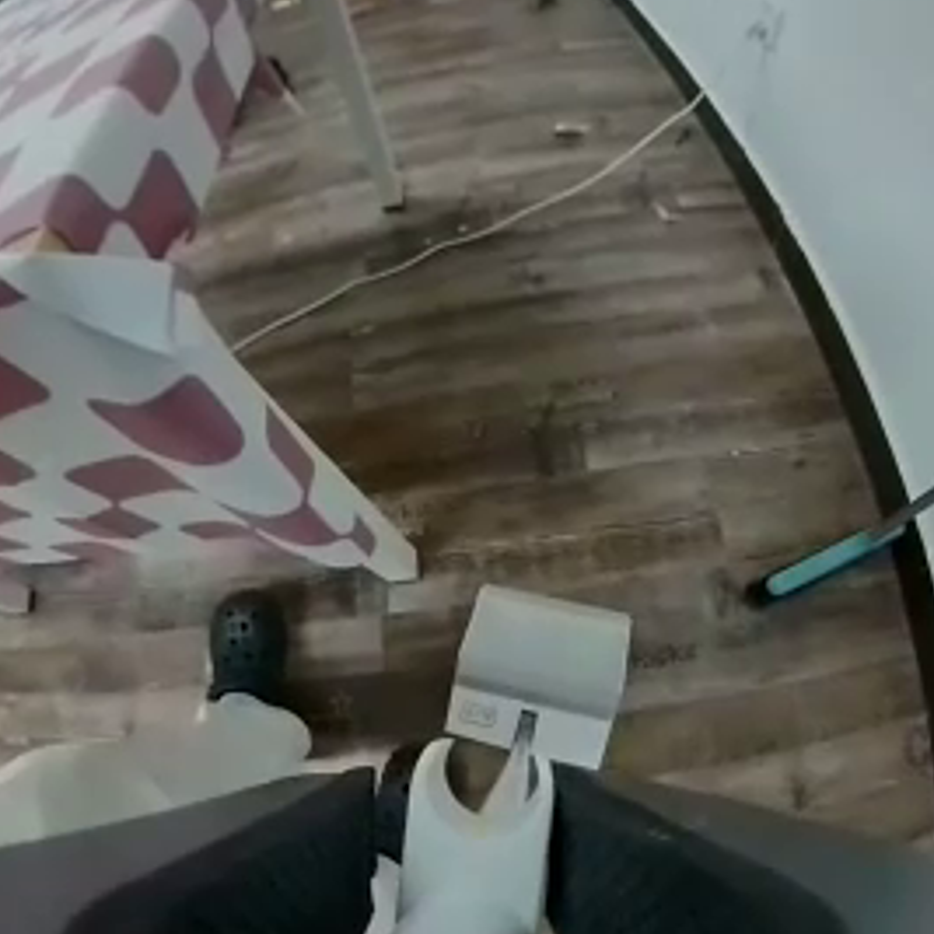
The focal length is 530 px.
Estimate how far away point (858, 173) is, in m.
0.628
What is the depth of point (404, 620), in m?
0.852
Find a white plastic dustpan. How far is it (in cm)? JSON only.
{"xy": [536, 655], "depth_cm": 73.0}
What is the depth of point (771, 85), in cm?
76.5
